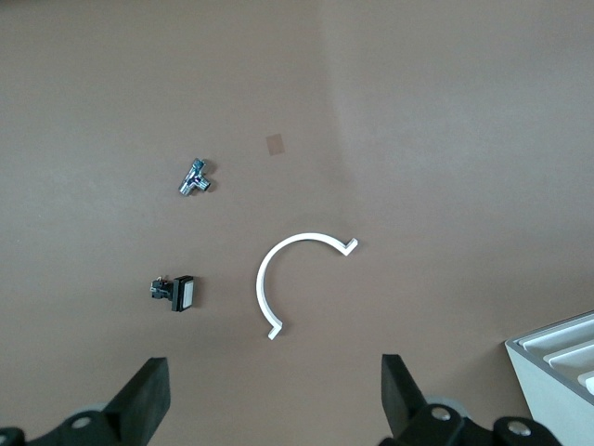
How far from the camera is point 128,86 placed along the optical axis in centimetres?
55.4

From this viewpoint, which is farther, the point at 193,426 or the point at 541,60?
the point at 193,426

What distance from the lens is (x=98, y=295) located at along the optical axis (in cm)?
57.5

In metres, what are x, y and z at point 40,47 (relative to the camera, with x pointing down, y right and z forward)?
(-0.279, -0.404, 0.555)

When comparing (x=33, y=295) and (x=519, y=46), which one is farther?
(x=33, y=295)

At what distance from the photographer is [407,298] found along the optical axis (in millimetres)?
557

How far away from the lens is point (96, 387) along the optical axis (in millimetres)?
583

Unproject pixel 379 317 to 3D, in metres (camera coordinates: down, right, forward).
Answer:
(0.140, 0.123, 0.560)

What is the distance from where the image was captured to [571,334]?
1.709ft

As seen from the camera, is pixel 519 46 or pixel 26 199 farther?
pixel 26 199

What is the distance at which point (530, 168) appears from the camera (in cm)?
53.9

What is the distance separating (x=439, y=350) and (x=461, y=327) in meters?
0.05

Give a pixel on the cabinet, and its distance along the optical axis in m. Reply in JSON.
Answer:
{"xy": [557, 368], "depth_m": 0.459}

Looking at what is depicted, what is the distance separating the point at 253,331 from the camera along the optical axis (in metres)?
0.57

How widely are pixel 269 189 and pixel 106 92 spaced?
29.6 centimetres

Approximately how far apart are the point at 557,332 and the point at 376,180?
1.145 ft

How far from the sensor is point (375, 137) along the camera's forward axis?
1.788 feet

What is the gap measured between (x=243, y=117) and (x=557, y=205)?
495 millimetres
